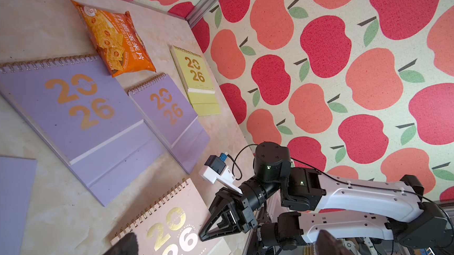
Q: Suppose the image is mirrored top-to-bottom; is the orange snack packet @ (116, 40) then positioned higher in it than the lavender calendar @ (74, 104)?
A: no
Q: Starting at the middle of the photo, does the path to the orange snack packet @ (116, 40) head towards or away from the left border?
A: towards
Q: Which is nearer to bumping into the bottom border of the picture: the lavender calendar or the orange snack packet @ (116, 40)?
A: the lavender calendar
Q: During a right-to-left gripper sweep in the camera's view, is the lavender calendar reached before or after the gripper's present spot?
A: after
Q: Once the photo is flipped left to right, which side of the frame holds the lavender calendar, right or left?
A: right
